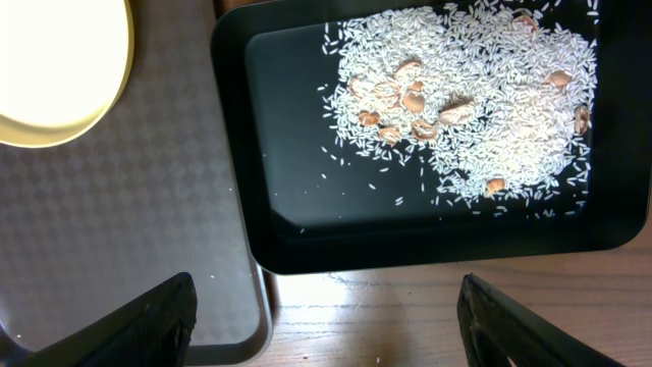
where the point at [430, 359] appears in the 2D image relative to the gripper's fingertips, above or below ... below
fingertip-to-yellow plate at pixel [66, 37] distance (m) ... 0.293
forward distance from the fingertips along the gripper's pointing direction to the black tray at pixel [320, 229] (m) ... 0.165
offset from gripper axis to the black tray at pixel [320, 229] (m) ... left 0.003, down 0.081
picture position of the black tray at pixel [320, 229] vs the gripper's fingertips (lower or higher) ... higher
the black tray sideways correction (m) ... left 0.003
